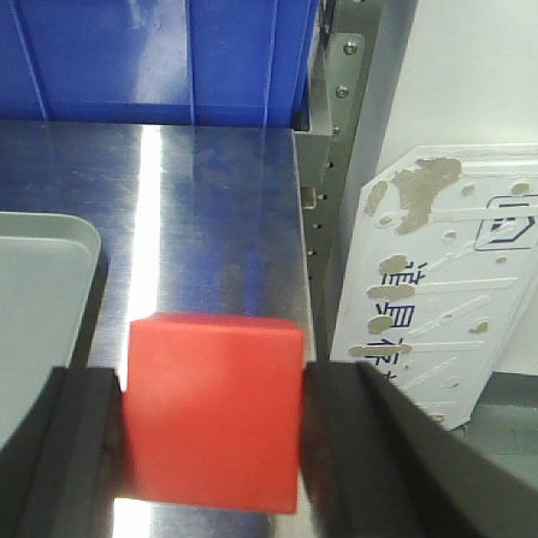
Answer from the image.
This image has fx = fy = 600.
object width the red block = 0.032 m
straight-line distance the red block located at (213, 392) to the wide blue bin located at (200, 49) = 0.438 m
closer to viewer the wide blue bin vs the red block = the red block
